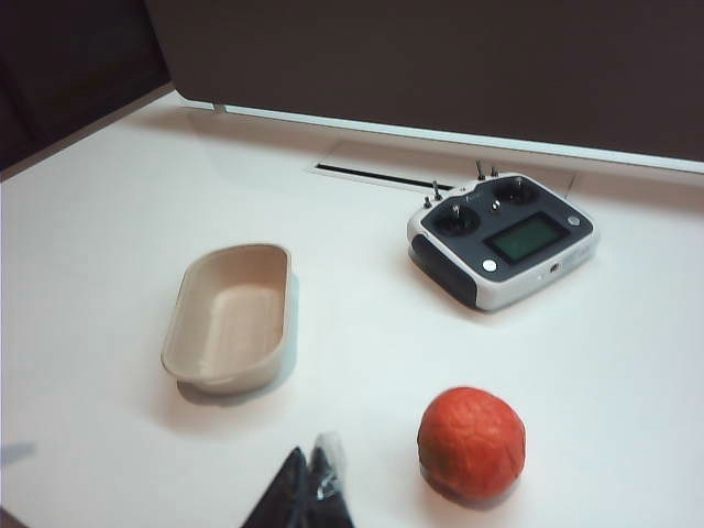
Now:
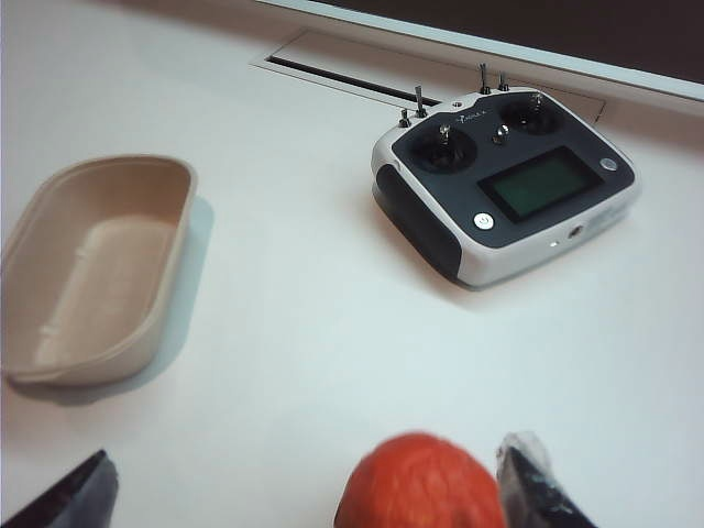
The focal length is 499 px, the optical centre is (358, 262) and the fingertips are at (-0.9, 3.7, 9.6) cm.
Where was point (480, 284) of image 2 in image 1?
[491, 308]
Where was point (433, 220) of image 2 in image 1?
[455, 268]
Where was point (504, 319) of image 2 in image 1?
[511, 331]
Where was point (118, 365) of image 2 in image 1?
[263, 374]
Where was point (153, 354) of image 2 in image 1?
[277, 371]
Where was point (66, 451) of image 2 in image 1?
[233, 434]
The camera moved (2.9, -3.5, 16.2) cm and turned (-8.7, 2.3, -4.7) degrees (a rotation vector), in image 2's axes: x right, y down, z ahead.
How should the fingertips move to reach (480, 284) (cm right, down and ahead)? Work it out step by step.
In image 1: (491, 308)
Lens distortion: small
Corrected for the turn = (491, 308) rotated by (8.7, -2.3, 4.7) degrees = (468, 242)
Parallax in y = 242 - 284 = -42 px
Pixels from centre = 242 - 262 = -20 px
Depth = (focal length * move down - pixels from centre * move ahead) / parallax = (499 * (-3.5) - (-20) * 16.2) / (-42) = (-1746.5 - (-324)) / (-42) = -1422.5 / (-42) = 33.9 cm
Right of the camera = (x - centre x) * depth / focal length = (480 - 358) * 33.9 / 499 = 8.3 cm
Down from the camera = (y - centre y) * depth / focal length = (284 - 262) * 33.9 / 499 = 1.5 cm
From the fingertips = (right, down, depth) - fingertips = (8.3, 1.5, 33.9) - (-0.9, 3.7, 9.6) = (9.2, -2.2, 24.3) cm
Between the fingers? no
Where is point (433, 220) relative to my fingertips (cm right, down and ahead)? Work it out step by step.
In image 1: (455, 268)
Lens distortion: small
Corrected for the turn = (455, 268) rotated by (8.7, -2.3, 4.7) degrees = (437, 199)
Parallax in y = 199 - 220 = -21 px
Pixels from centre = 199 - 262 = -63 px
Depth = (focal length * move down - pixels from centre * move ahead) / parallax = (499 * (-3.5) - (-63) * 16.2) / (-21) = (-1746.5 - (-1020.6)) / (-21) = -725.9 / (-21) = 34.6 cm
Right of the camera = (x - centre x) * depth / focal length = (433 - 358) * 34.6 / 499 = 5.2 cm
Down from the camera = (y - centre y) * depth / focal length = (220 - 262) * 34.6 / 499 = -2.9 cm
From the fingertips = (right, down, depth) - fingertips = (5.2, -2.9, 34.6) - (-0.9, 3.7, 9.6) = (6.1, -6.6, 25.0) cm
Between the fingers? no
